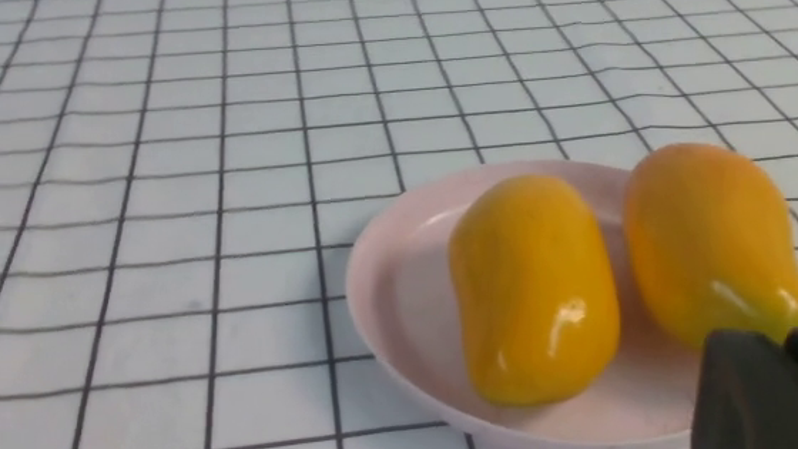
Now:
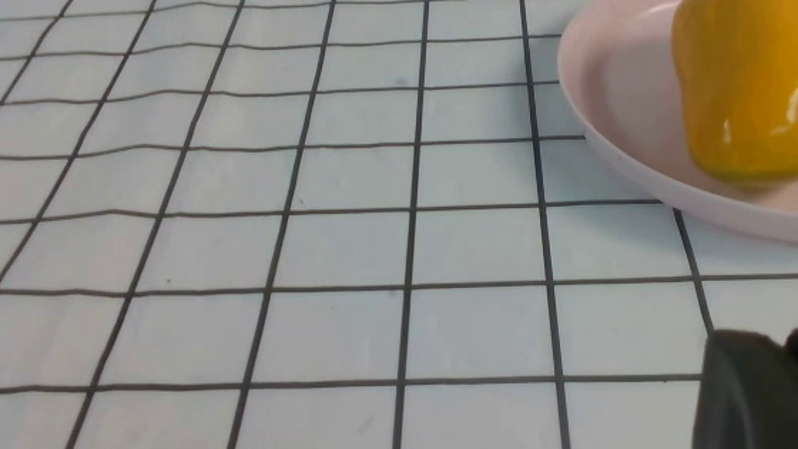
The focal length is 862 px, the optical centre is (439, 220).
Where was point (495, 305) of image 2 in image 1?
out of view
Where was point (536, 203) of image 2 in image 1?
[333, 434]
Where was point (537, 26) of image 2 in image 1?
[330, 235]
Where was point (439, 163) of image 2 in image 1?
[235, 396]
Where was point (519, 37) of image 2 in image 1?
[312, 248]
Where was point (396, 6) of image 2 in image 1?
[189, 219]
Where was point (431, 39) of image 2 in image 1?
[224, 254]
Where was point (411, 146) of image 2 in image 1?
[205, 378]
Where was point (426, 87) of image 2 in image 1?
[220, 309]
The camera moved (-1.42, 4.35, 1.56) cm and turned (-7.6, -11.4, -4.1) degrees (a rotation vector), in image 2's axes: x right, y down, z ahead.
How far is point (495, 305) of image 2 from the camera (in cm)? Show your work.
In image 1: out of view, so can't triangulate
Estimated depth ~ 29.0 cm
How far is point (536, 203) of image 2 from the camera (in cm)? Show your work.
In image 1: (333, 434)
Lens distortion: small
Without the rotation = (333, 434) rotated by (7.6, 11.4, 4.1) degrees = (495, 313)
Shift in y = 313 - 203 = 110 px
Pixels from centre = 313 - 220 = 93 px
Depth = (focal length * move down - pixels from centre * move ahead) / shift = (862 * 4.35 - 93 * 1.56) / 110 = (3749.7 - 145.08) / 110 = 3604.62 / 110 = 32.8 cm
